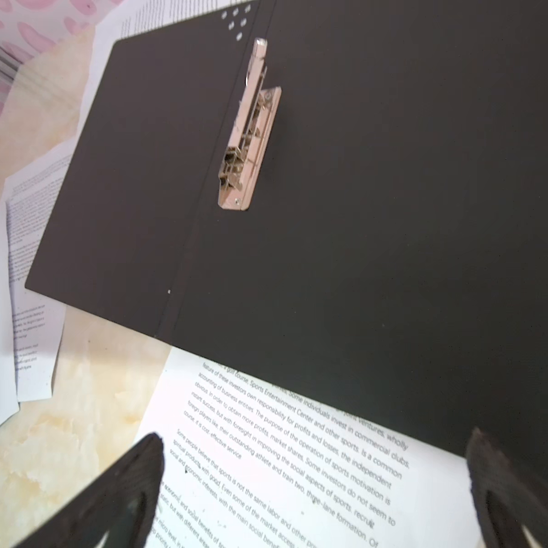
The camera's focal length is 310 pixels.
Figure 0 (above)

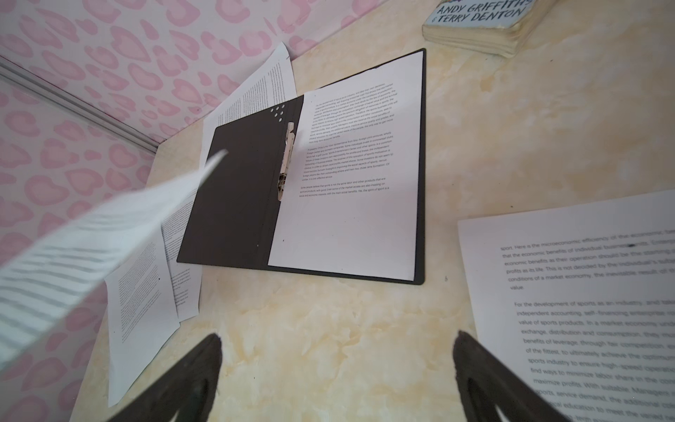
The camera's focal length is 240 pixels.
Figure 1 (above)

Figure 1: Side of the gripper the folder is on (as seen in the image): left
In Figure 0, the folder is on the right.
